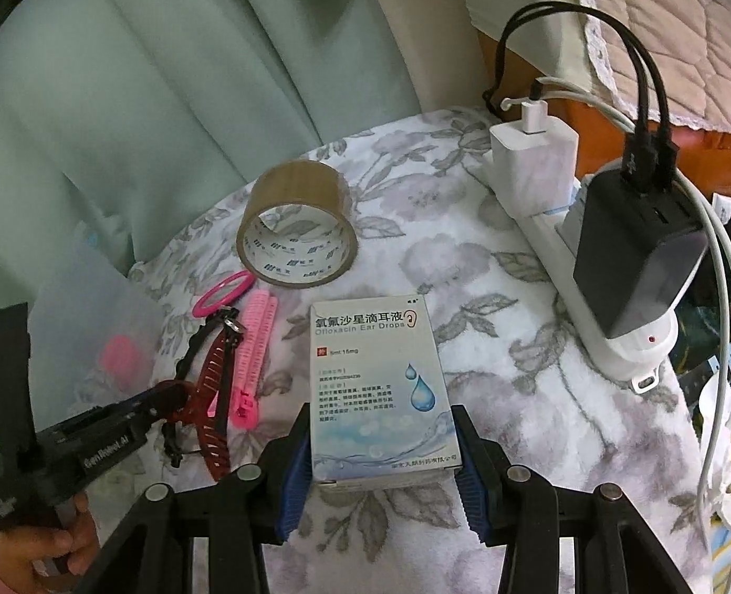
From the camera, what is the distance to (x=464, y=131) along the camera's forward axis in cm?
27.8

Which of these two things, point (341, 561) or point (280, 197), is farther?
point (280, 197)

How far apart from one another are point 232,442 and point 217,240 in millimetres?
270

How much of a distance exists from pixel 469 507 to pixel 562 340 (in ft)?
0.326

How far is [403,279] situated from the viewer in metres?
0.206

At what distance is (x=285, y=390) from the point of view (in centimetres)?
19.9

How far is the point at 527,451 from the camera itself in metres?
0.118

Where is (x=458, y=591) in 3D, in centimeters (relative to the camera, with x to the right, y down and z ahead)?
(3.9, 12.6, 9.3)

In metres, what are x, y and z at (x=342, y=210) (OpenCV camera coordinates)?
(-0.015, -0.056, 0.205)

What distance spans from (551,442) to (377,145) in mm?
318

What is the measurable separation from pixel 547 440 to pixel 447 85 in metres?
0.324

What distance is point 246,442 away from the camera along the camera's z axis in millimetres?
189

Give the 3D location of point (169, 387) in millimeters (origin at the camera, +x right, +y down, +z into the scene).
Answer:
(-111, 48, 153)

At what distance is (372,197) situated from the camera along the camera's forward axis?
0.274 meters

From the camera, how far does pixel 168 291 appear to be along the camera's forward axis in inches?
14.68

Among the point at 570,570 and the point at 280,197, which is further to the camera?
the point at 280,197

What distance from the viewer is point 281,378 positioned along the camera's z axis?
0.677 ft

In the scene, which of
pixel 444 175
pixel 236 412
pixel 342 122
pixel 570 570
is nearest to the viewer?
pixel 570 570

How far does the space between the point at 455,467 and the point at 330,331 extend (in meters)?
0.064

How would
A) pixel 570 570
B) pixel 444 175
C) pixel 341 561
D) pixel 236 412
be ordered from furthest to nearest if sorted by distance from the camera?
pixel 444 175 > pixel 236 412 > pixel 341 561 > pixel 570 570

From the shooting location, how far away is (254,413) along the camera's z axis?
0.644 ft

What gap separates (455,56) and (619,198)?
0.257m

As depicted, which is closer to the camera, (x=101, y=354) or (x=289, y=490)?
(x=289, y=490)
